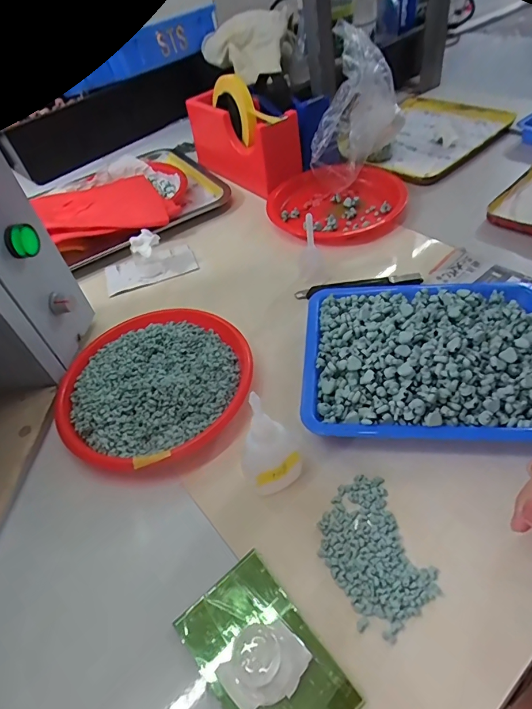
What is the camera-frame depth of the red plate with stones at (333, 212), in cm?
57.2
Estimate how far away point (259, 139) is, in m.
0.60
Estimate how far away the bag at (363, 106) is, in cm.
56.8
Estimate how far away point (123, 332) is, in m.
0.39
